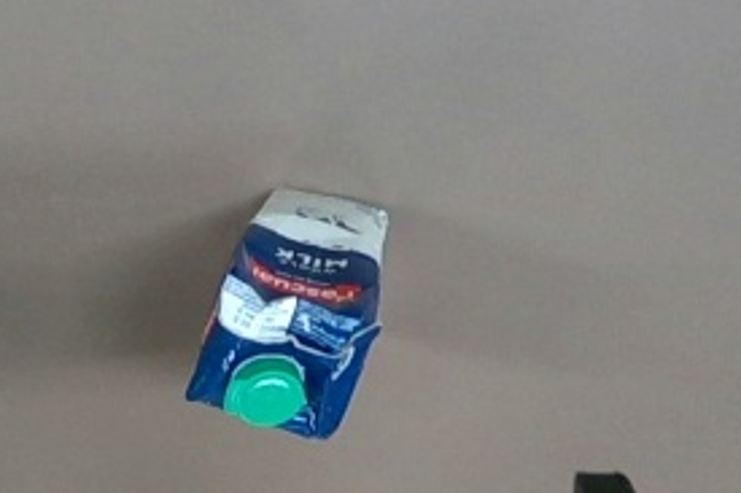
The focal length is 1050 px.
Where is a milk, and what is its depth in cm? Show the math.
Position in the image: (300, 313)
Opposite edges: (219, 285), (378, 335)
Size in the image = sqrt((378 - 219)^2 + (335 - 285)^2) = 167 px
Real size: about 7.4 cm
Distance from the camera = focal length * real size / size in the image = 1050 * 7.4 / 167 = 46.5 cm
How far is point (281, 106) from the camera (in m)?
0.64
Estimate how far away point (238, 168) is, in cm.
64.5
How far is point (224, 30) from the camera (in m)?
0.64
